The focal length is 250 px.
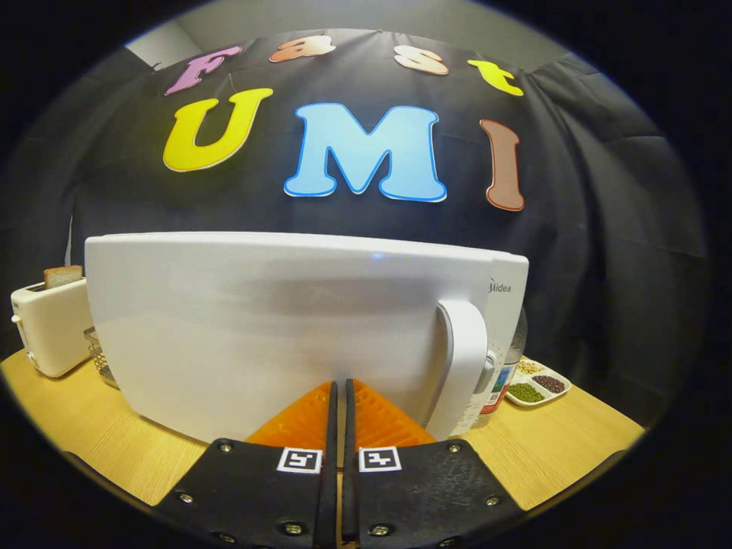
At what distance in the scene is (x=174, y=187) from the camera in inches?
17.48

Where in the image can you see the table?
[560, 442]

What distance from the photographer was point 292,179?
47.4 centimetres

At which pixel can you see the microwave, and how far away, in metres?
(277, 327), 0.132 metres

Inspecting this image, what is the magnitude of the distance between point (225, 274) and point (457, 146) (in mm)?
591

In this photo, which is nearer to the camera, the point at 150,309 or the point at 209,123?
the point at 150,309

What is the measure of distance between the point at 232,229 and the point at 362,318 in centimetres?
46.7

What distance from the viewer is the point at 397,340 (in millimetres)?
141

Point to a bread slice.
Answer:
(62,275)

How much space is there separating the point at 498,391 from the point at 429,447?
220 millimetres

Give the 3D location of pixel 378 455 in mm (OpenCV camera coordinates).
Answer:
(6, 69, 63)

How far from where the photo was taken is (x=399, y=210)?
497 mm

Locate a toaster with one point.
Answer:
[51,324]

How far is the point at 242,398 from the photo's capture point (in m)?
0.136

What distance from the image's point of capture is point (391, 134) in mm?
476

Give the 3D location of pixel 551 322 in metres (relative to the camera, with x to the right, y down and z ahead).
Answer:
(0.540, 0.147, 0.562)

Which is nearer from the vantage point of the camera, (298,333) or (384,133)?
(298,333)

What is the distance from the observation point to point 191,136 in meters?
0.431

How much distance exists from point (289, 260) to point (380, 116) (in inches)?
21.71

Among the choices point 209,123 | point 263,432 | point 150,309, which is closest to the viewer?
point 263,432

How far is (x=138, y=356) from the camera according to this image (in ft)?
0.408
